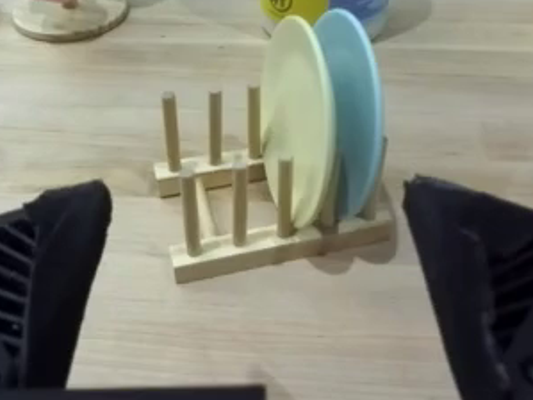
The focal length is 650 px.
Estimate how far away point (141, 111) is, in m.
0.473
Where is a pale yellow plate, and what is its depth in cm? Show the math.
Position in the image: (300, 122)
Opposite edges: (294, 16), (302, 225)
Size in the image = √((302 - 294)² + (225 - 16)²) = 209 px
Real size ≈ 10.9 cm
Distance from the camera = focal length · real size / size in the image = 650 · 10.9 / 209 = 33.9 cm
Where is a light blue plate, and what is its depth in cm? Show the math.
Position in the image: (350, 63)
Opposite edges: (342, 10), (365, 201)
Size in the image = √((365 - 342)² + (201 - 10)²) = 192 px
Real size ≈ 9.9 cm
Distance from the camera = focal length · real size / size in the image = 650 · 9.9 / 192 = 33.5 cm
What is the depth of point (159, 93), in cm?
49.0
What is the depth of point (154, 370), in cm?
31.5
